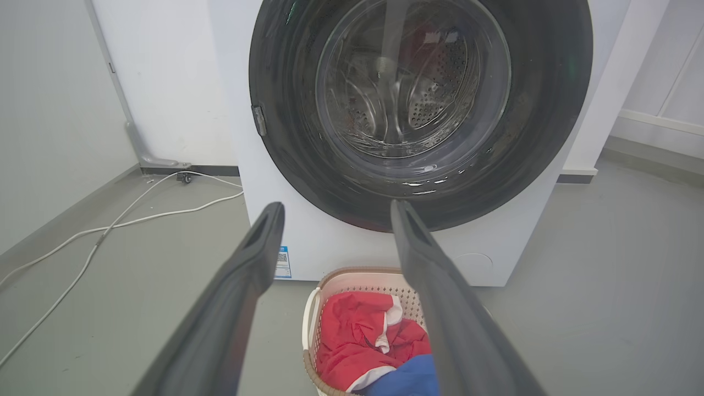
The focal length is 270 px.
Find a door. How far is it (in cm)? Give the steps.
Location: (539, 110)
Endpoints: (253, 116), (577, 116)
Size in pixels = 577 - 253 = 324 px
Real size ≈ 48.3 cm
Distance from the camera = focal length × real size / size in pixels = 270 × 48.3 / 324 = 40.2 cm
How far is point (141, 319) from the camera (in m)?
0.614
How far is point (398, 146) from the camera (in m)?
0.525
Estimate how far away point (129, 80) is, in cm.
99.0
